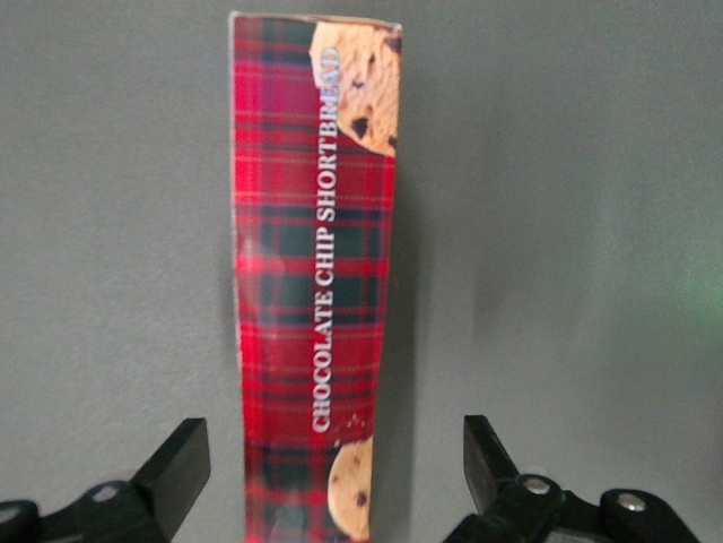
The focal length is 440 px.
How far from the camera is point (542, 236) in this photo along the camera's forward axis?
20.5cm

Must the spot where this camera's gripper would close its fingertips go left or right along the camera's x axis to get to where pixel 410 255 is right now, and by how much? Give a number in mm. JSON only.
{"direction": "right", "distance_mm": 33}

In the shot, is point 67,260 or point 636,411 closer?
point 67,260

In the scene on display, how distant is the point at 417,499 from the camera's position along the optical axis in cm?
22.1

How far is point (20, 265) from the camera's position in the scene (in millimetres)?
179

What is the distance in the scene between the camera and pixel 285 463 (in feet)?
0.370

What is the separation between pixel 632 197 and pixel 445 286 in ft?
0.325

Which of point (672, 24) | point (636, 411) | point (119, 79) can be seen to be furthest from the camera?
point (636, 411)

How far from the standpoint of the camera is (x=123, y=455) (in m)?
0.198

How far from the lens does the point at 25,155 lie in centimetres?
17.3

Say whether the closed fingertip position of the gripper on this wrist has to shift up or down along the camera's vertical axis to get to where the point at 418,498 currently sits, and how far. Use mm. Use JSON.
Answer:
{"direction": "down", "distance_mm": 59}

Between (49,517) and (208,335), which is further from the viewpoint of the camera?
(208,335)

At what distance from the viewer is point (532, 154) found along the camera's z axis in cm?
19.7

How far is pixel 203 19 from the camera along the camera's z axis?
0.172 m

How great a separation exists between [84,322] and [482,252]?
0.584ft

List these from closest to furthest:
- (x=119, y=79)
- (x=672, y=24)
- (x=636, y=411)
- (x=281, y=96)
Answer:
(x=281, y=96)
(x=119, y=79)
(x=672, y=24)
(x=636, y=411)

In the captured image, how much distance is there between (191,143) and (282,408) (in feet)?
0.402

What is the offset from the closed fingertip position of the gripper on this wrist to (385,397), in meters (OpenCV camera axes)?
(0.022, 0.005, 0.046)

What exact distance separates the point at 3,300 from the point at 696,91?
12.51 inches

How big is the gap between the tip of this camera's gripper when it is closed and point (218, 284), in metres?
0.076

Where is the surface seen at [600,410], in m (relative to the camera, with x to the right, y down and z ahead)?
(0.122, 0.068, 0.225)

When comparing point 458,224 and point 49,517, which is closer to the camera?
point 49,517

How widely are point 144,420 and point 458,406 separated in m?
0.146

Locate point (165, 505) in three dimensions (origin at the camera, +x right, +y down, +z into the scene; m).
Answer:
(-0.054, 0.062, 0.118)

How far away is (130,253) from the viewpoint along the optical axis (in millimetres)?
184

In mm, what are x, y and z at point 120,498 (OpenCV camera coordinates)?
(-58, 52, 103)

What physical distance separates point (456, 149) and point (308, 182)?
0.109 metres
